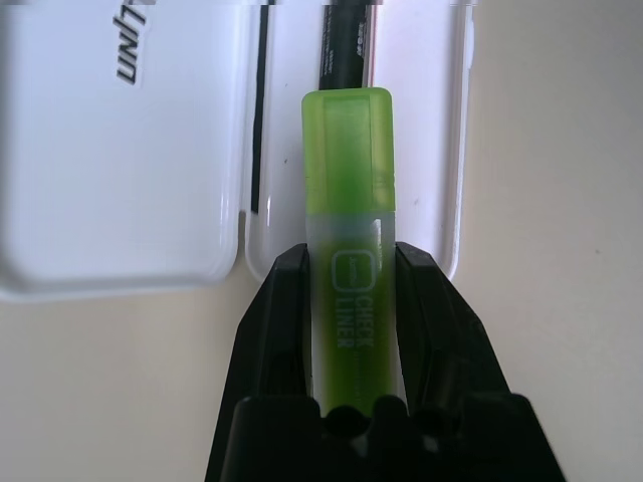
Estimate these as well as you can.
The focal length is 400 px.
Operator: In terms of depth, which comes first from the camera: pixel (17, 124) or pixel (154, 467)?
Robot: pixel (17, 124)
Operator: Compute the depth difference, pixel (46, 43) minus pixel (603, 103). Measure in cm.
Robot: -3.7 cm
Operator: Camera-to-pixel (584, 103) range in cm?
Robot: 15.4 cm
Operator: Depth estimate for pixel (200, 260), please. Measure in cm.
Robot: 15.5 cm
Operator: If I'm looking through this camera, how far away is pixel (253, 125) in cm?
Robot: 17.0 cm
